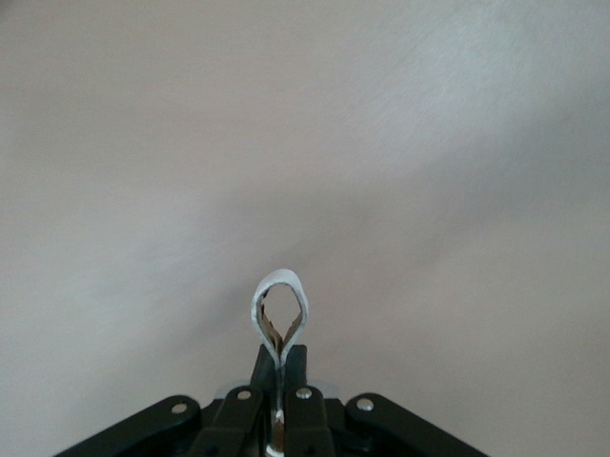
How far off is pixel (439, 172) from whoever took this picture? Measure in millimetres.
267
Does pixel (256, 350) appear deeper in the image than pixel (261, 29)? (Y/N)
Y
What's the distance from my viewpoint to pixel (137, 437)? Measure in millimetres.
96
